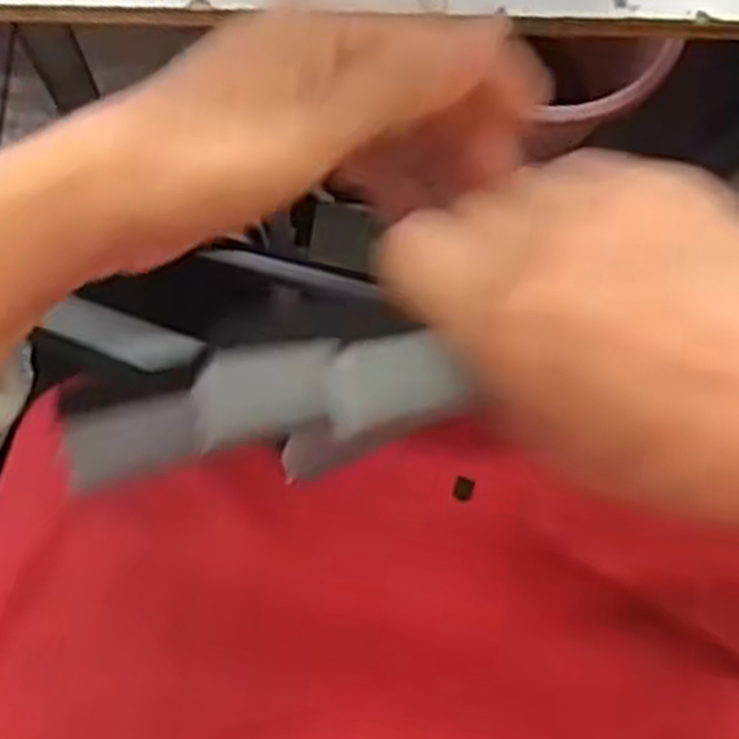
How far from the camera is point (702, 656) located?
45.1 centimetres

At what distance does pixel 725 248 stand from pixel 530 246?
0.047 m

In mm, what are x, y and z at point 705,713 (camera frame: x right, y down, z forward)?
(131, 132, 442)

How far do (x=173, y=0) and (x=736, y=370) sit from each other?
22.1cm

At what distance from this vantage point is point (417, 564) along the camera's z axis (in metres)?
0.487

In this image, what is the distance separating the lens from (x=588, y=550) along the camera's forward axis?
0.489m

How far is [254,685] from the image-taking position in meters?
0.456

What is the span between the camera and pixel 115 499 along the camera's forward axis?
0.485 meters

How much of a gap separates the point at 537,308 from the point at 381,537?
251 millimetres

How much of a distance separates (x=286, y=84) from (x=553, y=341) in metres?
0.097

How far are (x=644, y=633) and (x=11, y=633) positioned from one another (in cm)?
26.1

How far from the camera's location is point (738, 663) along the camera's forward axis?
44.6 cm

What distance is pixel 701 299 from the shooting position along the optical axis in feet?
0.828

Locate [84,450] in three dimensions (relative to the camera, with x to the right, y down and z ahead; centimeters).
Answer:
(-8.0, 2.1, 31.1)

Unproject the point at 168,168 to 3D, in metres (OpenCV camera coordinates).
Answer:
(-0.049, -0.050, 0.265)

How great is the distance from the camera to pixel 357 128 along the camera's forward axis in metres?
0.285

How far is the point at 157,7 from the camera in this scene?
35.5 cm

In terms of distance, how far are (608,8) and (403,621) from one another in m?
0.265
